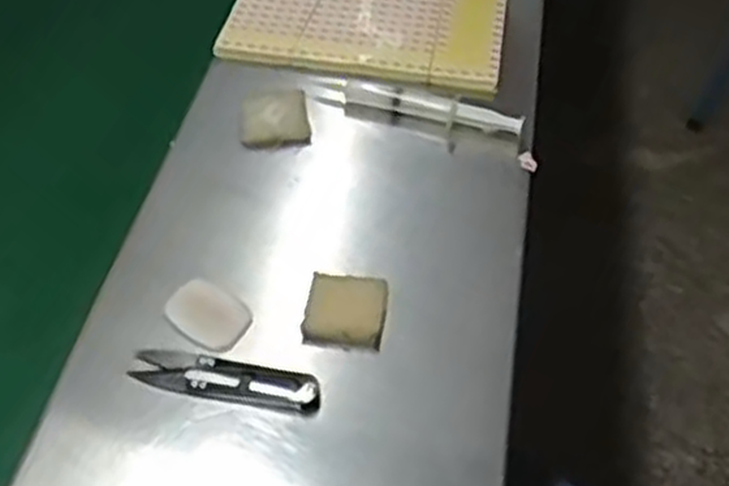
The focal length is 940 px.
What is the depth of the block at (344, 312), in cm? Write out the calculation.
Endpoints: (305, 307), (386, 316)
Real span ≈ 4.7 cm
Span in pixels = sqrt((386 - 305)^2 + (316 - 307)^2) = 81 px
Depth = focal length * real span / span in pixels = 940 * 4.7 / 81 = 54.5 cm
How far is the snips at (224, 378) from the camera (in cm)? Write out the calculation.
Endpoints: (129, 370), (320, 404)
Real span ≈ 10.4 cm
Span in pixels = sqrt((320 - 129)^2 + (404 - 370)^2) = 194 px
Depth = focal length * real span / span in pixels = 940 * 10.4 / 194 = 50.4 cm
